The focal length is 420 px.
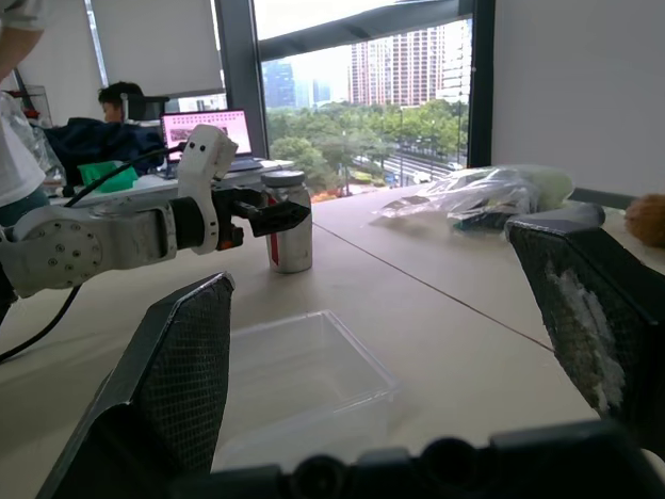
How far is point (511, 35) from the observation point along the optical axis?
2.741ft

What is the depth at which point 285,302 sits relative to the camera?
15.88 inches

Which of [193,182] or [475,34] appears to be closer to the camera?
[193,182]

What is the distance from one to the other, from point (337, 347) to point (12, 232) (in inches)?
10.19

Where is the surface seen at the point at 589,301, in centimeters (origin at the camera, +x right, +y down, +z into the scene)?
(4.3, 0.9, 7.0)

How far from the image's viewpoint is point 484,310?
1.212 ft

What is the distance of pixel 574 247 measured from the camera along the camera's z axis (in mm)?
73

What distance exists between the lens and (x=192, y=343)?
0.254ft

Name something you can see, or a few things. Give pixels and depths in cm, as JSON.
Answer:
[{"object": "jar", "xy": [289, 237], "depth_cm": 47.2}]

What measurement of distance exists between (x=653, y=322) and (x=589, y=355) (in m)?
0.02

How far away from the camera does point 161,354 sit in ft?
0.22

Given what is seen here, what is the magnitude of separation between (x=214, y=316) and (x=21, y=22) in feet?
3.10

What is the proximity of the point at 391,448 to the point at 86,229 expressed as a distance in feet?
1.10

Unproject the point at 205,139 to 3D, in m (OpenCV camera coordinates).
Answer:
(-0.116, -0.100, 0.377)

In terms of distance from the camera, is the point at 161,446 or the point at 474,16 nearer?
the point at 161,446

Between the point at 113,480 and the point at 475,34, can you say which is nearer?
the point at 113,480

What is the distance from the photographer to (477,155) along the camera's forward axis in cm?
97.4

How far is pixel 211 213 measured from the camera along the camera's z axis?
38.4cm
